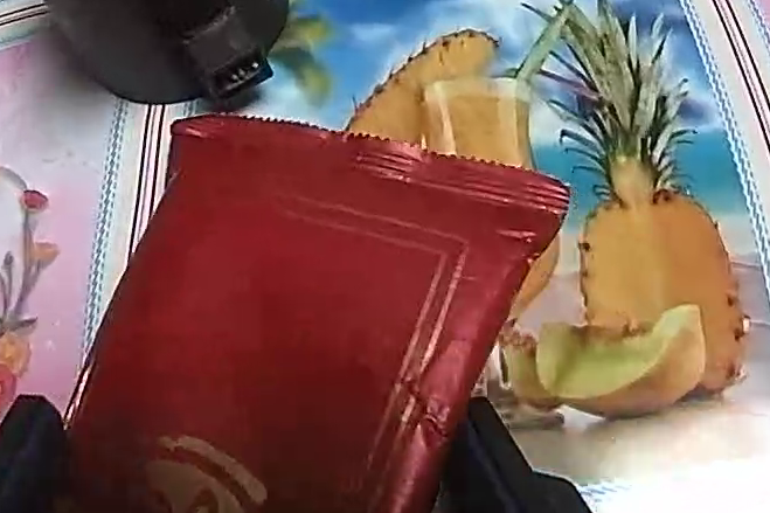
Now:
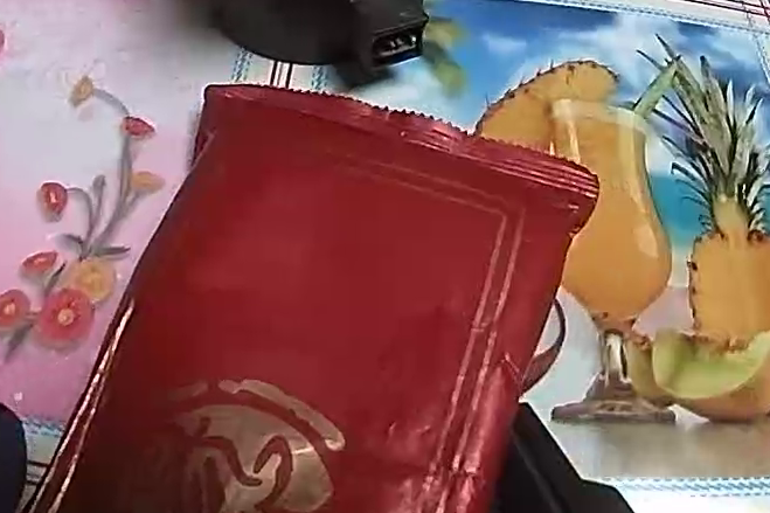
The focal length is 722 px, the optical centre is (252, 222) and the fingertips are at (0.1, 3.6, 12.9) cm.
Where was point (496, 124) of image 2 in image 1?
[365, 125]
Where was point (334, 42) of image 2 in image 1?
[191, 79]
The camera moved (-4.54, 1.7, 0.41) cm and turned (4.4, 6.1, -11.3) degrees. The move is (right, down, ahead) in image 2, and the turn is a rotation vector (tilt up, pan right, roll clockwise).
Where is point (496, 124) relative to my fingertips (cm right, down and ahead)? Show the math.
Match in image 1: (365, 125)
Lens distortion: small
Without the rotation = (365, 125) rotated by (-4.4, -6.1, 11.3) degrees = (298, 198)
Disparity in x = 298 - 496 = -198 px
Pixels from centre = 298 - 252 = 46 px
Depth = (focal length * move right - pixels from centre * move ahead) / disparity = (722 * (-4.54) - 46 * 0.41) / (-198) = (-3277.88 - 18.86) / (-198) = -3296.74 / (-198) = 16.7 cm
Right of the camera ≈ 5.9 cm
Down from the camera ≈ -2.4 cm
From the fingertips = (right, down, depth) - fingertips = (5.9, -2.4, 16.7) - (0.1, 3.6, 12.9) = (5.8, -6.0, 3.8) cm
Between the fingers? no
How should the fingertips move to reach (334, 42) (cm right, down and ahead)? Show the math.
Match in image 1: (191, 79)
Lens distortion: small
Without the rotation = (191, 79) rotated by (-4.4, -6.1, 11.3) degrees = (138, 117)
Disparity in x = 138 - 334 = -196 px
Pixels from centre = 138 - 252 = -114 px
Depth = (focal length * move right - pixels from centre * move ahead) / disparity = (722 * (-4.54) - (-114) * 0.41) / (-196) = (-3277.88 - (-46.74)) / (-196) = -3231.14 / (-196) = 16.5 cm
Right of the camera = (x - centre x) * depth / focal length = (334 - 252) * 16.5 / 722 = 1.9 cm
Down from the camera = (y - centre y) * depth / focal length = (42 - 222) * 16.5 / 722 = -4.1 cm
From the fingertips = (right, down, depth) - fingertips = (1.9, -4.1, 16.5) - (0.1, 3.6, 12.9) = (1.8, -7.7, 3.6) cm
Between the fingers? no
